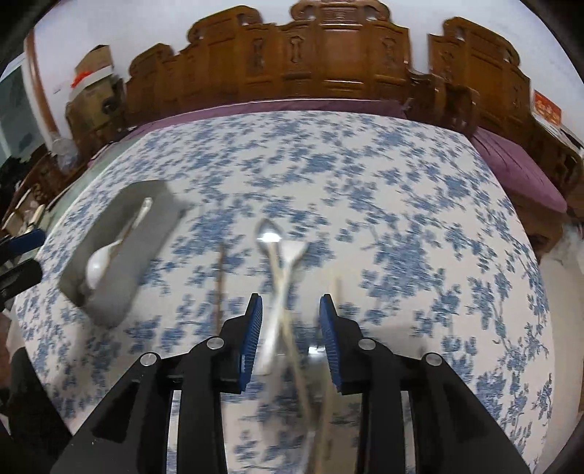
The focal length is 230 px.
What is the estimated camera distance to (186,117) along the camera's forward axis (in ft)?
3.613

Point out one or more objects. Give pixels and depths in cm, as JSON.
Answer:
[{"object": "crossed spoon handles", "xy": [281, 292], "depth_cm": 19.9}]

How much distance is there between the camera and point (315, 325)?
185 millimetres

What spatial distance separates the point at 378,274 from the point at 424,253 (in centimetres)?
6.5

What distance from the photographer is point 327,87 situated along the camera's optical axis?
3.097 feet

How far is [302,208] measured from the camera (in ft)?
0.912

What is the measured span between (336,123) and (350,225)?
33.1 cm

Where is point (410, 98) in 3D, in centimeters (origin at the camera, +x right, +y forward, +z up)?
(52.4, 72.2, 64.5)

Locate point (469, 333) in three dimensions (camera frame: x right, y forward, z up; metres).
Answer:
(0.171, 0.151, -0.084)

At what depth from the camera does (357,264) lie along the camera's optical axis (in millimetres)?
218

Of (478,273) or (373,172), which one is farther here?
(373,172)

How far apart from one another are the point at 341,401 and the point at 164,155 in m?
0.601

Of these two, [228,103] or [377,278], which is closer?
[377,278]

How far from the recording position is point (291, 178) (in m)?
0.322

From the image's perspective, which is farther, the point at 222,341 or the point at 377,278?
the point at 377,278

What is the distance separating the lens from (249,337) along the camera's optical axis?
85 mm

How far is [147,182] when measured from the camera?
285 mm

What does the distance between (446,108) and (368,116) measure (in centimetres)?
43.2
